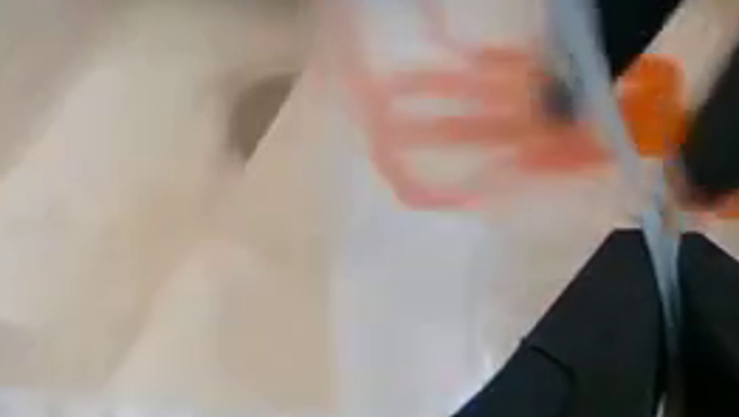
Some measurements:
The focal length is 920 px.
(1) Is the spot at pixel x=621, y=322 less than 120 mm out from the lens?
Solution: Yes
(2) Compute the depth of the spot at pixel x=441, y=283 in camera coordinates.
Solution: 234 mm
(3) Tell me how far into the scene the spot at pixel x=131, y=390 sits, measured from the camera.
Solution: 217 mm
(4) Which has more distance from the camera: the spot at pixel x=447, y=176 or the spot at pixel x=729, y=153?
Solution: The spot at pixel x=447, y=176
